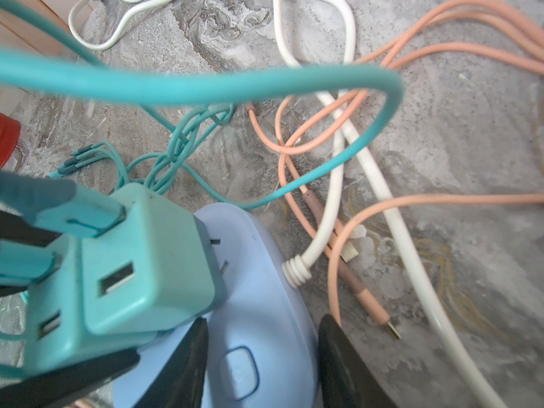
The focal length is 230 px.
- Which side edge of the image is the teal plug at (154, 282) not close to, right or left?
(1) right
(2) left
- (1) right
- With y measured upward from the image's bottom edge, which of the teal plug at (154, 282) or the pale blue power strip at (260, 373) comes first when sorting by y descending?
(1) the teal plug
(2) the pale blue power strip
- (1) the teal plug
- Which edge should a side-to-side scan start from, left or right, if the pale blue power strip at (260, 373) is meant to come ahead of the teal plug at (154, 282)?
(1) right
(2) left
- (1) right
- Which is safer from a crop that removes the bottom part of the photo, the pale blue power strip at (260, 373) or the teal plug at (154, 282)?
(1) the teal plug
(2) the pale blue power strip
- (1) the teal plug
